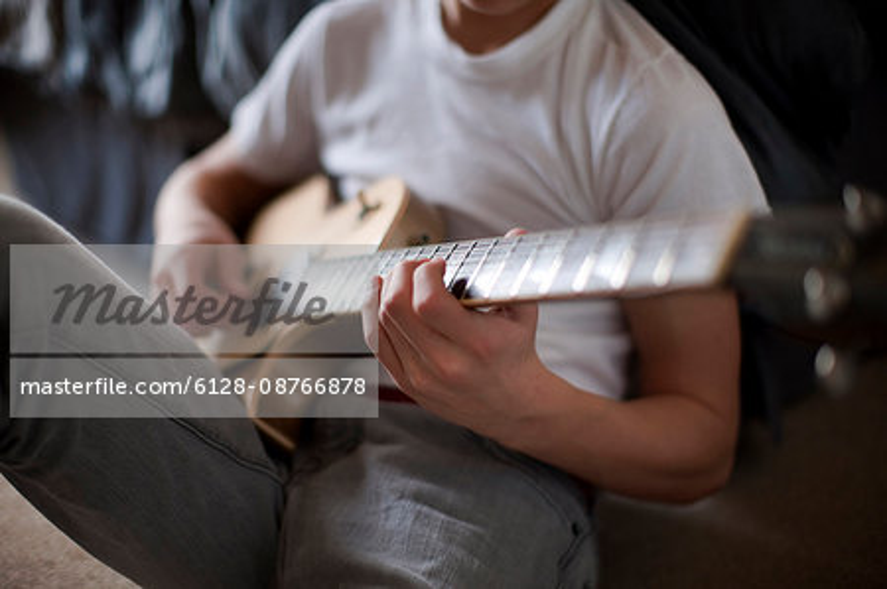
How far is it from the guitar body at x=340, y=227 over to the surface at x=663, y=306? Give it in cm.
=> 37.9 cm
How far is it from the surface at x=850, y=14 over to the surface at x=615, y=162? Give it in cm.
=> 27.3 cm
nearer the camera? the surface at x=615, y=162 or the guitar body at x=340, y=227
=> The surface at x=615, y=162
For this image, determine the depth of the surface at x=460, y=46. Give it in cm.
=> 123.8 cm
